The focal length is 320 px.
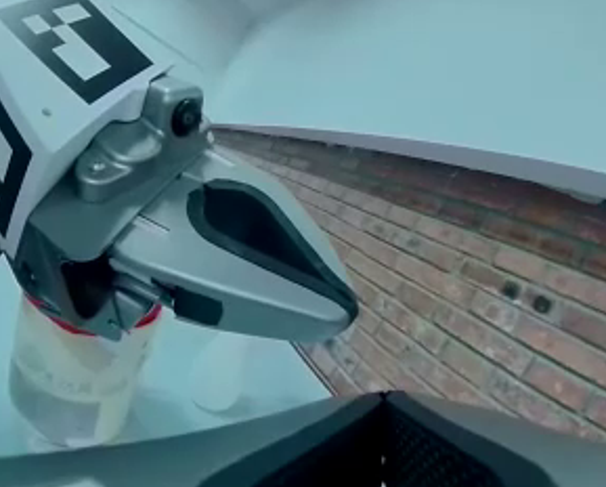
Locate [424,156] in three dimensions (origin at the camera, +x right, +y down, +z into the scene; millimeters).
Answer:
(325, -242, 806)

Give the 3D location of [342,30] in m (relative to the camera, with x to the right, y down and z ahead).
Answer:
(0.151, -1.069, 1.422)

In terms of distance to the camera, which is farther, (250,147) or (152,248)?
(250,147)

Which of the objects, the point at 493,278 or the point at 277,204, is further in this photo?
the point at 493,278

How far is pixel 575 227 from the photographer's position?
0.468 metres

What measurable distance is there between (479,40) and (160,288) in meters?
0.931

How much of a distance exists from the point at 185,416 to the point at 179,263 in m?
0.517

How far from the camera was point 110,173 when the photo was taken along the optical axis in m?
0.115

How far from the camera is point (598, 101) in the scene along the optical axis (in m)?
0.376

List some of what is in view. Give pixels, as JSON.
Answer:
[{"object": "container", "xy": [76, 364]}]

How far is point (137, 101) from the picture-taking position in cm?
12.4

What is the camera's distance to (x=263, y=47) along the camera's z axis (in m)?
2.672

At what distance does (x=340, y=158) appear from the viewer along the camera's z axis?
122.1 centimetres

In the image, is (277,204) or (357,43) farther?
(357,43)

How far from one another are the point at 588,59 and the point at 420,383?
0.783 m

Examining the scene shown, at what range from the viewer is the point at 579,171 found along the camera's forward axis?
39.3 centimetres

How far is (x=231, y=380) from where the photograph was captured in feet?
1.856

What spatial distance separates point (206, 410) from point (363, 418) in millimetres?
564
